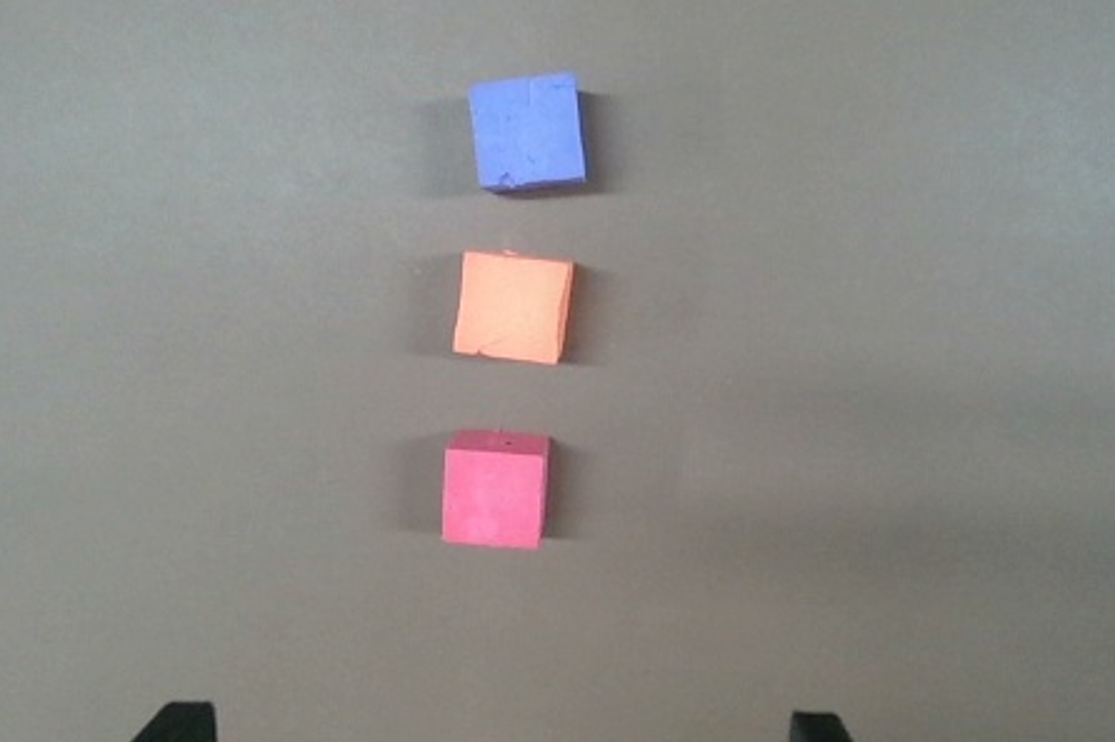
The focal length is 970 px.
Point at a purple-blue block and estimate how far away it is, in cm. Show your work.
Pixel: (526, 116)
Opposite edges: (521, 77), (534, 186)
Span in pixels = √((534 − 521)² + (186 − 77)²) = 110 px
Physical span ≈ 6.2 cm
Distance = focal length × physical span ÷ span in pixels = 970 × 6.2 ÷ 110 = 54.7 cm
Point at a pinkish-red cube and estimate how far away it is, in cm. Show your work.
Pixel: (493, 490)
Opposite edges: (490, 546), (499, 431)
Span in pixels = √((499 − 490)² + (546 − 431)²) = 115 px
Physical span ≈ 7.2 cm
Distance = focal length × physical span ÷ span in pixels = 970 × 7.2 ÷ 115 = 60.7 cm
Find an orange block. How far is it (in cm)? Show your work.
Pixel: (516, 296)
Opposite edges: (460, 299), (566, 313)
Span in pixels = √((566 − 460)² + (313 − 299)²) = 107 px
Physical span ≈ 6.3 cm
Distance = focal length × physical span ÷ span in pixels = 970 × 6.3 ÷ 107 = 57.1 cm
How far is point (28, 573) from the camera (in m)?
0.669
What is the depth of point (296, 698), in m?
0.678
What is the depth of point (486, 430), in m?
0.641
